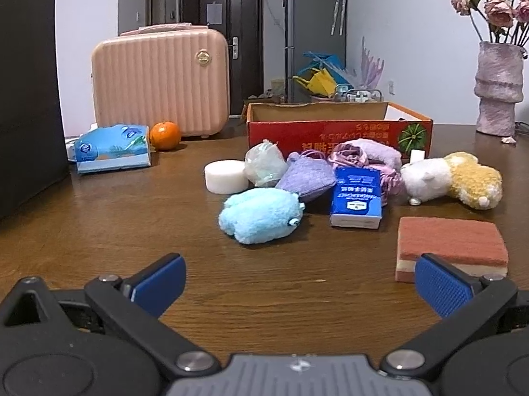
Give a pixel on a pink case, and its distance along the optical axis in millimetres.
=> (159, 80), 696 millimeters
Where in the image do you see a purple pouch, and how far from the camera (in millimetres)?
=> (306, 176), 417 millimeters
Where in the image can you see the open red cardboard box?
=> (340, 130)
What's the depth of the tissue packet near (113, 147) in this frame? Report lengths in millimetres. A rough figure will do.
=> Roughly 541 millimeters.
